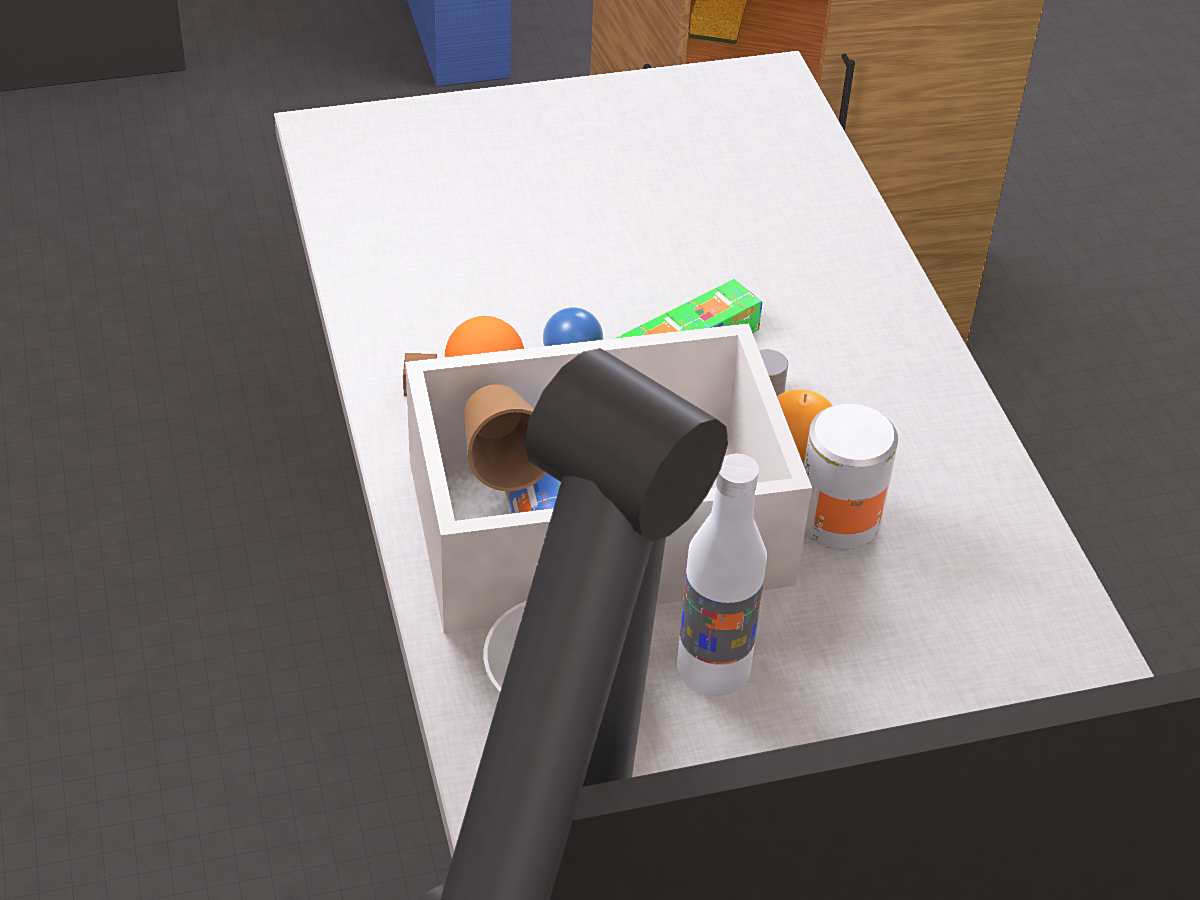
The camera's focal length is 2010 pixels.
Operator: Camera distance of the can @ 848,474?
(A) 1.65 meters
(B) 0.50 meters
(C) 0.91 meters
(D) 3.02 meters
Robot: (A)
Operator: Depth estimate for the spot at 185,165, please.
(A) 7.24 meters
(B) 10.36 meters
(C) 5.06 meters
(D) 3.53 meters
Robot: (D)
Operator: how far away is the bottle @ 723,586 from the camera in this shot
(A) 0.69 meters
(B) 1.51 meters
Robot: (B)
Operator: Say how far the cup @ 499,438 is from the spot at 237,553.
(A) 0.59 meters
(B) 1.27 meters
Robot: (B)
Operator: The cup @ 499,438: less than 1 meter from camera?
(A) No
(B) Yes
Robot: (A)
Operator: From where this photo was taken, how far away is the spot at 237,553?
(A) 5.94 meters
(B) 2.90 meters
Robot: (B)
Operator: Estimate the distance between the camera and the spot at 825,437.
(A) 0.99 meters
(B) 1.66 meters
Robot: (B)
